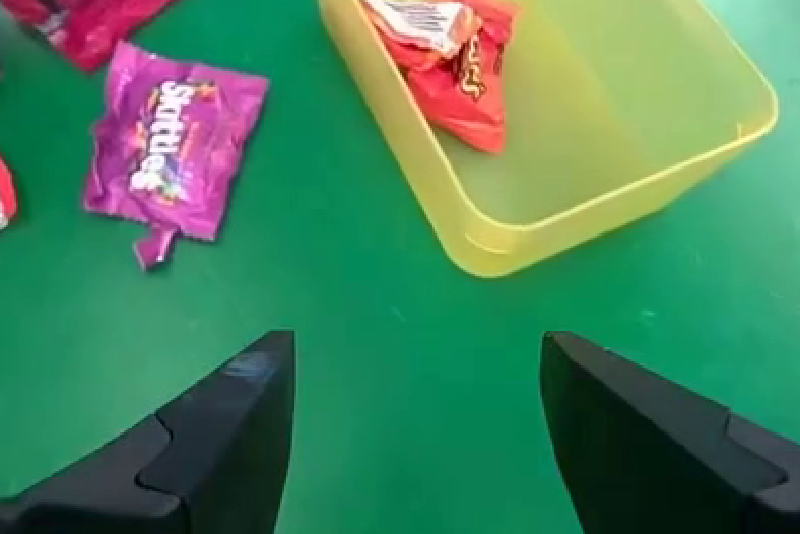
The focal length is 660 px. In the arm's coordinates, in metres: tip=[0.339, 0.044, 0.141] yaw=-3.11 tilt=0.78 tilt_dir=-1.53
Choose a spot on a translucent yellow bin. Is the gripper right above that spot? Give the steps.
Translucent yellow bin: at (541, 65)
Going straight down, the gripper lands at: (409, 469)
Error right in the image ≈ 0.067 m
Error up in the image ≈ 0.186 m
Image right, in the arm's axes = (cos(yaw), sin(yaw)) = (cos(-3.11), sin(-3.11)) = (-1.000, -0.032)
Image up, in the arm's axes = (-sin(yaw), cos(yaw)) = (0.032, -1.000)
Move = error right * image right + error up * image up = 0.067 * (-1.000, -0.032) + 0.186 * (0.032, -1.000) = (-0.061, -0.188) m
New position = tip + move = (0.339, 0.044) + (-0.061, -0.188) = (0.278, -0.144) m
Distance to move = sqrt((-0.061)^2 + (-0.188)^2) = 0.198 m
Lined up (within 0.02 m)? 0.198 >= 0.02, so no
